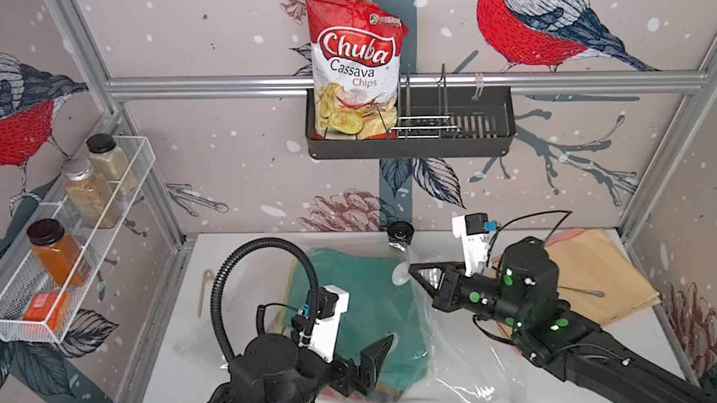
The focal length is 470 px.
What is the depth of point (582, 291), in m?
1.112
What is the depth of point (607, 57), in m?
0.952
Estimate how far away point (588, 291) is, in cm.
111.6
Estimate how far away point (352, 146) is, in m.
0.920
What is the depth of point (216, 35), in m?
0.913
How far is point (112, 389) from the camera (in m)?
0.999
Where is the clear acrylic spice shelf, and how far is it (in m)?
(39, 295), 0.692 m
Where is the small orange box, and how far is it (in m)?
(45, 306), 0.685 m
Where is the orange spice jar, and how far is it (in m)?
(56, 250), 0.674 m
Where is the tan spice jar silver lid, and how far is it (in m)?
(89, 199), 0.767 m
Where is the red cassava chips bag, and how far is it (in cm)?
(354, 43), 78.6 cm
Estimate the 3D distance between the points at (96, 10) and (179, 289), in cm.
59.3
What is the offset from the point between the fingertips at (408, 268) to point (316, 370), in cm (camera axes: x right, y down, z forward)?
-12.7, 13.0, -16.8
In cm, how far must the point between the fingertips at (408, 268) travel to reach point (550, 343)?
25.6
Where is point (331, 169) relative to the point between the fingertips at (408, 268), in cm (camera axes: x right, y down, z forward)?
-16.4, -24.7, 40.0
